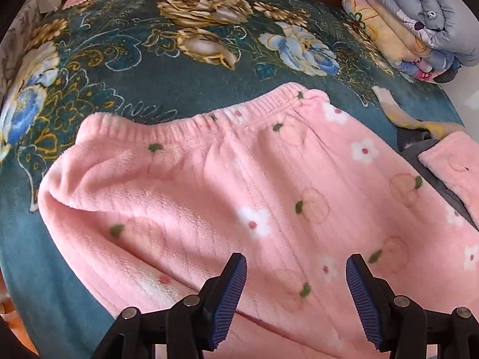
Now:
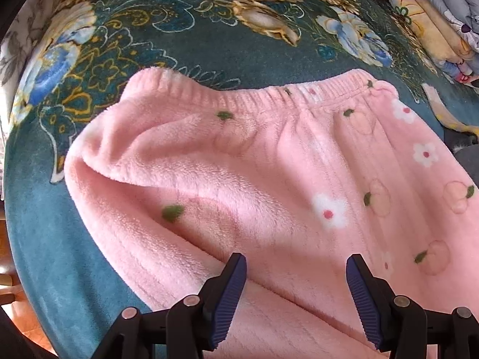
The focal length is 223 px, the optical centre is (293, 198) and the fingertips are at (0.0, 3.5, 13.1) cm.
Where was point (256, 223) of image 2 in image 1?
[180, 234]
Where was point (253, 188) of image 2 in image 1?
[174, 204]
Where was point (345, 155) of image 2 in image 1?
[270, 168]
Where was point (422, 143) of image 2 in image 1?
[359, 140]
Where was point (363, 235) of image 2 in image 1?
[288, 241]
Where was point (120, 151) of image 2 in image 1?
[74, 185]
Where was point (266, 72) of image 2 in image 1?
[201, 100]
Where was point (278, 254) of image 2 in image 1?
[203, 259]
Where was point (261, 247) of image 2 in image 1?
[187, 254]
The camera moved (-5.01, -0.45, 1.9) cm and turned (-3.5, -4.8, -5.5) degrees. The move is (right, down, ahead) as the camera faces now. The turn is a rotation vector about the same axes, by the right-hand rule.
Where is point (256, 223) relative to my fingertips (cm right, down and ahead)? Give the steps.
In image 1: (180, 234)
Lens distortion: too large to triangulate
Depth by eye ≈ 13.8 cm
Right of the camera = (x − centre x) × depth / focal length = (256 − 293) × 13.8 / 223 = -2.3 cm
Down from the camera = (y − centre y) × depth / focal length = (223 − 198) × 13.8 / 223 = 1.5 cm
Offset = (right, down, depth) − fingertips = (-2.3, 1.5, 13.8) − (0.0, 3.5, 13.1) = (-2.3, -2.0, 0.7) cm
Between the fingers? maybe
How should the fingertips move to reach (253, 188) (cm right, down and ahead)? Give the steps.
In image 1: (174, 204)
Lens distortion: too large to triangulate
Depth by eye ≈ 13.6 cm
Right of the camera = (x − centre x) × depth / focal length = (253 − 293) × 13.6 / 223 = -2.4 cm
Down from the camera = (y − centre y) × depth / focal length = (188 − 198) × 13.6 / 223 = -0.6 cm
Offset = (right, down, depth) − fingertips = (-2.4, -0.6, 13.6) − (0.0, 3.5, 13.1) = (-2.4, -4.1, 0.5) cm
Between the fingers? no
